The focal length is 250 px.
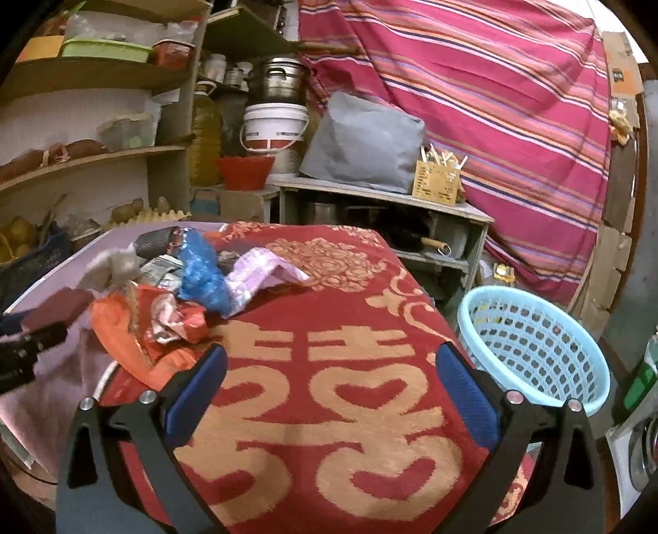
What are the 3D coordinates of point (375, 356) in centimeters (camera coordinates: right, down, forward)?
(4.2, 8.0, 22.3)

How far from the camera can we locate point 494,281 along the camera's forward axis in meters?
0.98

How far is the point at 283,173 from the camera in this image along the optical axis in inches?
41.66

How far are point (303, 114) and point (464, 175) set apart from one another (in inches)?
30.80

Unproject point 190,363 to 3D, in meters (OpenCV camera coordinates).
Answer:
(-0.115, 0.077, 0.174)

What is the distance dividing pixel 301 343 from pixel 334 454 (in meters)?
0.12

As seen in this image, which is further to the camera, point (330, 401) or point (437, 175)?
point (437, 175)

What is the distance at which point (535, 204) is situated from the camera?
92.7cm

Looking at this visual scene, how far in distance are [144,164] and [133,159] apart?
2.85 inches

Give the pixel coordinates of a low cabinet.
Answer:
(382, 201)

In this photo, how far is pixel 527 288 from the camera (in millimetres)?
1152

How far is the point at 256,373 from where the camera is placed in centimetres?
19.1

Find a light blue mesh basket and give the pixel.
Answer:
[534,349]

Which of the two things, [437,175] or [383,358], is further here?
[437,175]

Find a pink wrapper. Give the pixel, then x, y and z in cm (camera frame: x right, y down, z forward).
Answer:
(263, 270), at (-7.4, 0.1, 27.4)

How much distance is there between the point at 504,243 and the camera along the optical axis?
1.07 m

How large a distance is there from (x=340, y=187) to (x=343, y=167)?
0.14 meters

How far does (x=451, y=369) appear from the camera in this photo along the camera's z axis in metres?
0.09

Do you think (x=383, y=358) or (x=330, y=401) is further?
(x=383, y=358)

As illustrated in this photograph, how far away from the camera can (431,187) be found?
77.3cm
